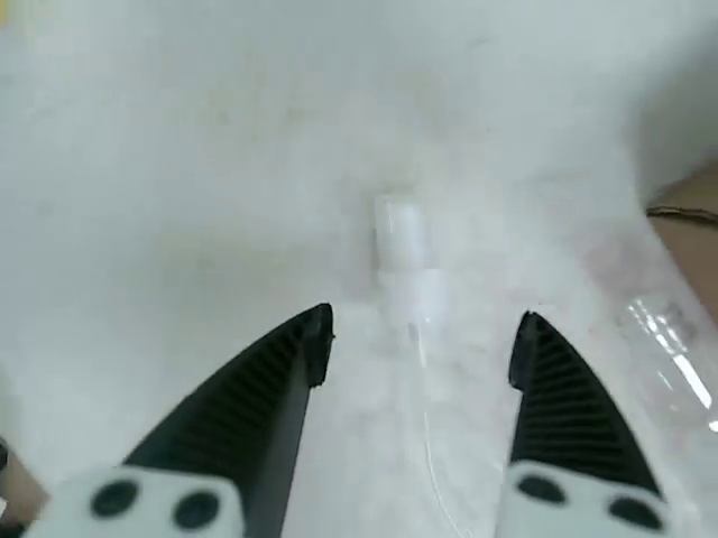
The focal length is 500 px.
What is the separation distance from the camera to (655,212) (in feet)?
0.566

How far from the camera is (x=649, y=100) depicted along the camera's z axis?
0.549 ft

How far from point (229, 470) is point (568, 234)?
140mm

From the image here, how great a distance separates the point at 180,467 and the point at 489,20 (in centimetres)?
15.4

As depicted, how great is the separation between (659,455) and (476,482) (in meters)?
0.070

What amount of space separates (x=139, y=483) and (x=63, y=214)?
13.6cm

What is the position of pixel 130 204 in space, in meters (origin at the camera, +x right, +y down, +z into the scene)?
(-0.083, -0.023, 0.176)

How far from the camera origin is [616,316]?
0.184 m

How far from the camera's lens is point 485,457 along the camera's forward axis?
19.6 cm

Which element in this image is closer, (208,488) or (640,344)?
(208,488)

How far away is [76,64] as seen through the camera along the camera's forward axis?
0.168 m

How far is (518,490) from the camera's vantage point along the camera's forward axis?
0.076 metres

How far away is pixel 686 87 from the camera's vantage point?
16.7cm

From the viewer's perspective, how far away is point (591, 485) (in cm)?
7.6

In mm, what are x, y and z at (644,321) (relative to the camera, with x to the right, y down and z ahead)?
(100, 19, 184)

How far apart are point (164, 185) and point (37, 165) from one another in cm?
4.4

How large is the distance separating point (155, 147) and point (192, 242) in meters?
0.034

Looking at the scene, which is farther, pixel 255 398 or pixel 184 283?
pixel 184 283

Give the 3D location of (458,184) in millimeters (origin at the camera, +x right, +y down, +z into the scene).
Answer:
(31, -29, 173)

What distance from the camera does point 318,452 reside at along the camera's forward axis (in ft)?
0.642

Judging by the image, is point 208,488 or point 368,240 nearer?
point 208,488
